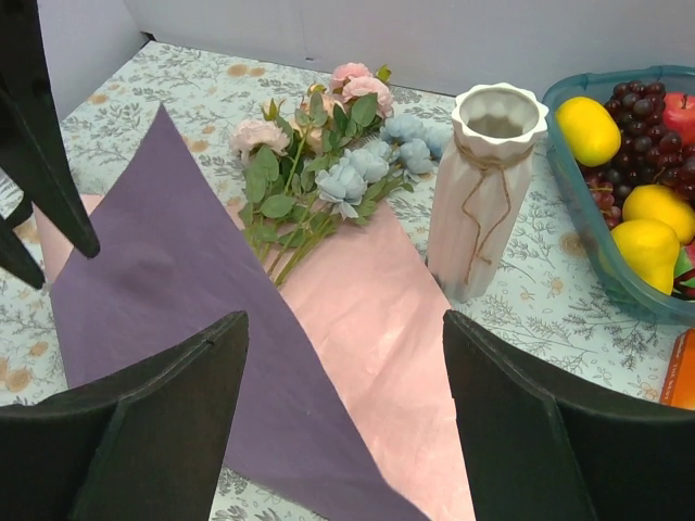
The vase at (497, 119) lies to the gripper's right.
The range from the camera to the vase at (497, 119) is 35.1 cm.
